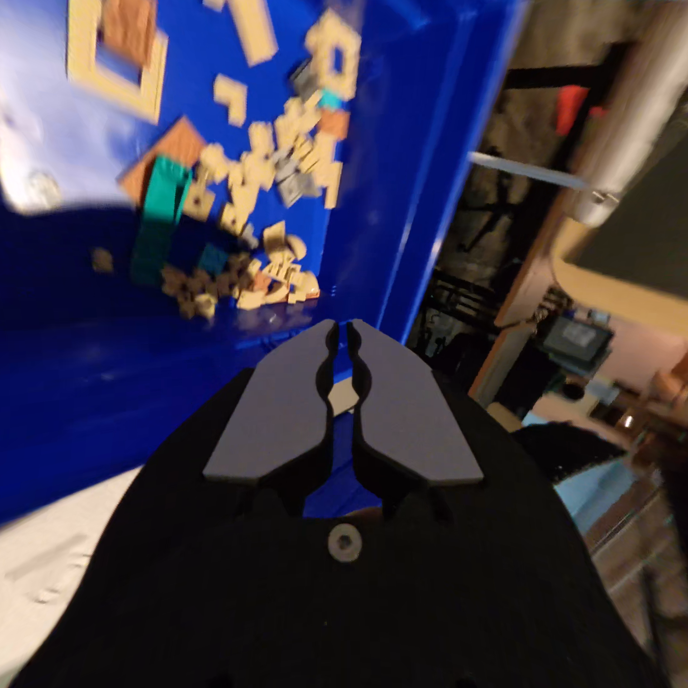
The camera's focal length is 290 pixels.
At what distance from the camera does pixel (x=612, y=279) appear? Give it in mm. Seen from the camera, pixel (x=612, y=279) lies at a depth of 247 mm.
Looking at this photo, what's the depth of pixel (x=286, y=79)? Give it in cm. Pixel (x=286, y=79) is at a depth of 17.5 cm.
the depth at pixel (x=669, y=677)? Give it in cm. The distance between the lens and pixel (x=669, y=677) is 278.1 cm.
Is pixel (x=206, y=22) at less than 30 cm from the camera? yes
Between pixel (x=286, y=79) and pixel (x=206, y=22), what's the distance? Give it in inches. Taking depth into account, pixel (x=286, y=79) and pixel (x=206, y=22) are 1.9 in apart.
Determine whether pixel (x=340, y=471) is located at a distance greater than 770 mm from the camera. no
